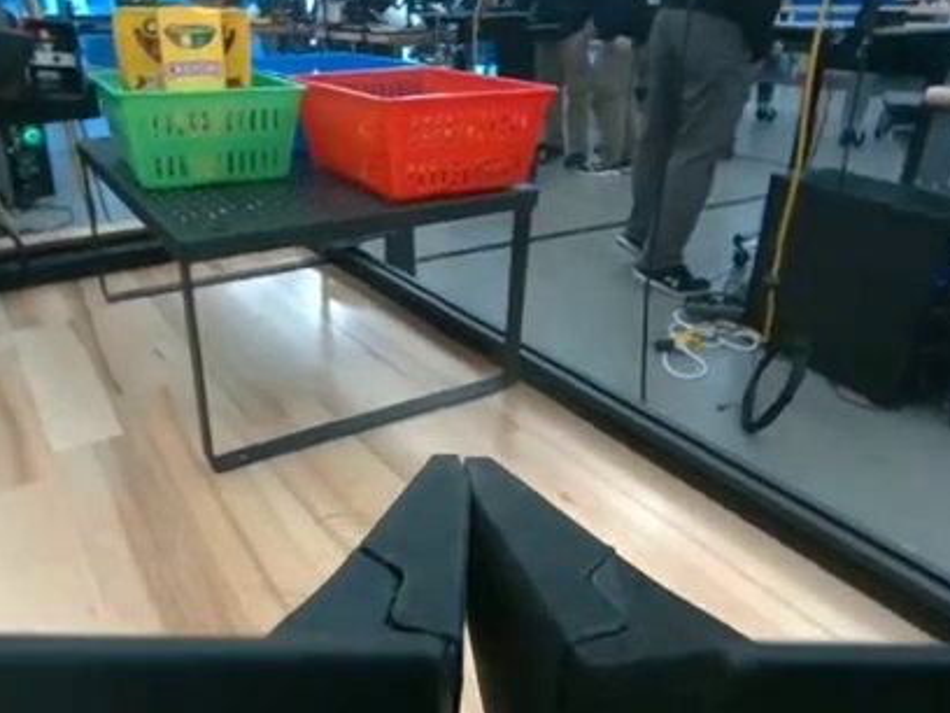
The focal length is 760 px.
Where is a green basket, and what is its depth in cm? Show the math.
Position in the image: (203, 138)
Opposite edges: (195, 186), (196, 92)
Size in the image = sqrt((196 - 195)**2 + (186 - 92)**2) = 94 px
Actual size ~ 5.4 cm
Depth = focal length * actual size / size in the image = 760 * 5.4 / 94 = 43.7 cm
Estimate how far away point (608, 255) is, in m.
3.44
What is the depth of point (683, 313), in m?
2.84
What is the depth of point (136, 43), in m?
0.45
